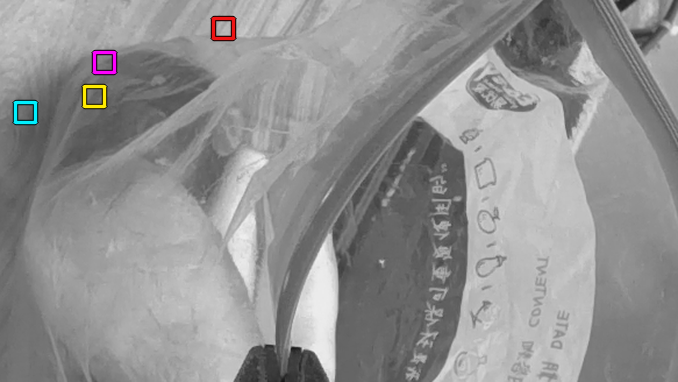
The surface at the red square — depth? 38.5 cm.
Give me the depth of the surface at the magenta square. 33.5 cm.
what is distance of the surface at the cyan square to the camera 32.8 cm.
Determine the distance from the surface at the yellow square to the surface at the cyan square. 3.7 cm.
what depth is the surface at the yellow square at 31.7 cm.
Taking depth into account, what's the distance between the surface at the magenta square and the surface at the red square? 7.2 cm.
